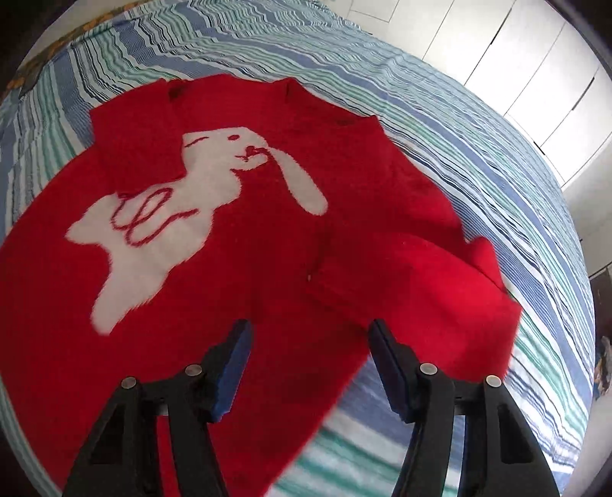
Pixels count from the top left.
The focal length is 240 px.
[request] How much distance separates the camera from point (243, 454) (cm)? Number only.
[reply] 9.9
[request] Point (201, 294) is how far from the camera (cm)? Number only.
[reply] 13.8
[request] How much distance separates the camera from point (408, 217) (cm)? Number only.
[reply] 20.2
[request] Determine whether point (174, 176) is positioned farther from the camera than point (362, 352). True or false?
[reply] true
